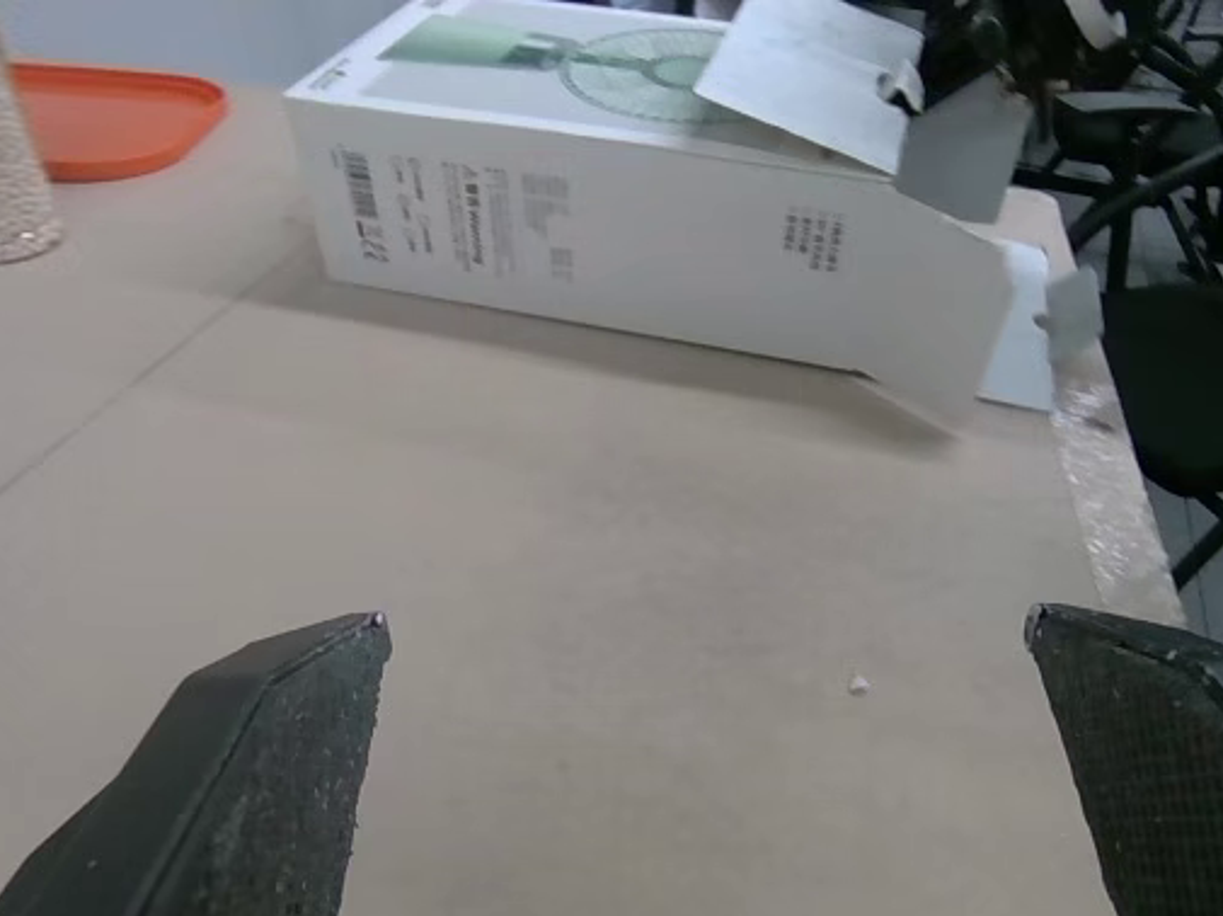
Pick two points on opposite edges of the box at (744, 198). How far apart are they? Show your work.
True size ≈ 28.8 cm
Edge pixels: (289, 95), (1000, 256)
Size in pixels = sqrt((1000 - 289)^2 + (256 - 95)^2) = 729 px
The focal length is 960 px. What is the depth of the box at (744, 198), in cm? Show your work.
Depth = focal length * true size / size in pixels = 960 * 28.8 / 729 = 37.9 cm
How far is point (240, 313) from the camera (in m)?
0.405
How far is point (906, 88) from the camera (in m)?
0.400
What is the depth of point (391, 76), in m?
0.402
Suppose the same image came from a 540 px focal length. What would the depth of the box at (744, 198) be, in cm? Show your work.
Depth = focal length * true size / size in pixels = 540 * 28.8 / 729 = 21.3 cm
